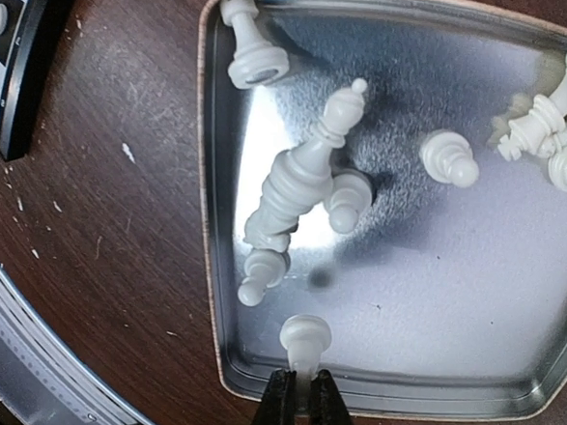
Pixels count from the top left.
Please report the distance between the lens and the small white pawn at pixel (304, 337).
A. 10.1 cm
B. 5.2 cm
A.
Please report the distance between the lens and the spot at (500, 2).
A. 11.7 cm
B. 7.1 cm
B.
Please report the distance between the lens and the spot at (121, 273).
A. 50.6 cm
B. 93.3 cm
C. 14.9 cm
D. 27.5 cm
C.
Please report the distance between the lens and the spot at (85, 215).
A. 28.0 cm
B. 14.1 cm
B.
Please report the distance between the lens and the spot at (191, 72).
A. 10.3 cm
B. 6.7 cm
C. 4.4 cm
A.
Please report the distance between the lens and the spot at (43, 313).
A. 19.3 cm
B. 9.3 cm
A.
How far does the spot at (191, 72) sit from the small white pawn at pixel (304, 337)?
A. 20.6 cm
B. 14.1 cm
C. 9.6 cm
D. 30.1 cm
C.
